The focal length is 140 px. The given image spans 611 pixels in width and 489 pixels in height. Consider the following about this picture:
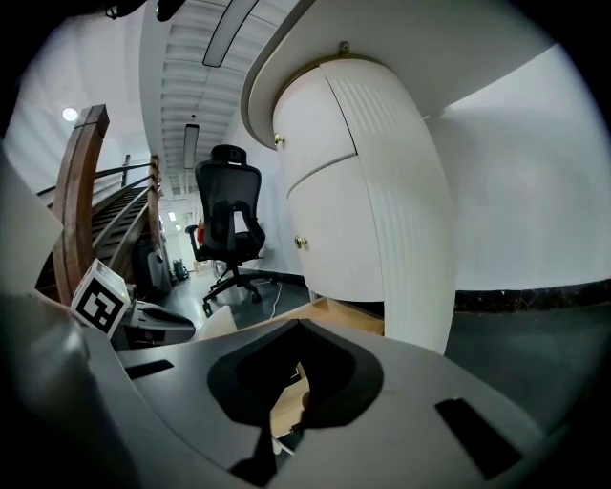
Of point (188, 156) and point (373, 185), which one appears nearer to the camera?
point (373, 185)

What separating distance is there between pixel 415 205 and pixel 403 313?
0.16 metres

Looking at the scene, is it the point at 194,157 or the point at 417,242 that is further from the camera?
the point at 194,157

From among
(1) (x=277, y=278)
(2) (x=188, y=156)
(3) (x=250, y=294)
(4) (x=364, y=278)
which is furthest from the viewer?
(2) (x=188, y=156)

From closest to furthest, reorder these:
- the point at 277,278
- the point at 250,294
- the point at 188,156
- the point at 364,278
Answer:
the point at 364,278 → the point at 250,294 → the point at 277,278 → the point at 188,156

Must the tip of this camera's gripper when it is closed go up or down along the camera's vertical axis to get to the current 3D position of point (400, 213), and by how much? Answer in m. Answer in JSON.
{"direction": "up", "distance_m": 0.097}

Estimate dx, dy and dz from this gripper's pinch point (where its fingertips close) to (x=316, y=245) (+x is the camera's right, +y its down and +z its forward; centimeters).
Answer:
(2.8, -5.2, 14.9)

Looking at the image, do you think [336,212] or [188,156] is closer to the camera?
[336,212]

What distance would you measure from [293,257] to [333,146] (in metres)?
0.95

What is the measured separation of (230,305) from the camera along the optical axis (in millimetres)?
937

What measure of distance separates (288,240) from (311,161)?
2.982 feet

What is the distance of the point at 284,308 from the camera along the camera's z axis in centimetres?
77.2

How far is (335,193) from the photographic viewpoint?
212 mm

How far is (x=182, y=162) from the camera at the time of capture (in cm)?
249.8

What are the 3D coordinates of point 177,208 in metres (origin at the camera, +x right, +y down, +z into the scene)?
(-3.995, -1.152, 3.564)

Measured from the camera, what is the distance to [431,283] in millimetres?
166

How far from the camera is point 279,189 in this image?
3.633 feet

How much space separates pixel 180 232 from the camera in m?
3.63

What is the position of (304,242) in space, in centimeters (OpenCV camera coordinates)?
(-0.1, -0.6, 27.6)

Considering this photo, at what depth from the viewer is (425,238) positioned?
0.16 m

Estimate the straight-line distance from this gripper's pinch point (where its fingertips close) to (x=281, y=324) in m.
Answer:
0.01

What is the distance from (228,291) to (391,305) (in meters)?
1.43

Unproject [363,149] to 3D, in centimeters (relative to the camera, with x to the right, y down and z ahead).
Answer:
(8.5, -13.9, 17.8)

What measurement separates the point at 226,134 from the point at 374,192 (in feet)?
10.53

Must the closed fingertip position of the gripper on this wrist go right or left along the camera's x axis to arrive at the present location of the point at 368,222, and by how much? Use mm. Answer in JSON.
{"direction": "right", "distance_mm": 98}

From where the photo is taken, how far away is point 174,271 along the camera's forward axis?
2.35 m

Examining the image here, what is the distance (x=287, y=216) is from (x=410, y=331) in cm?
101.2
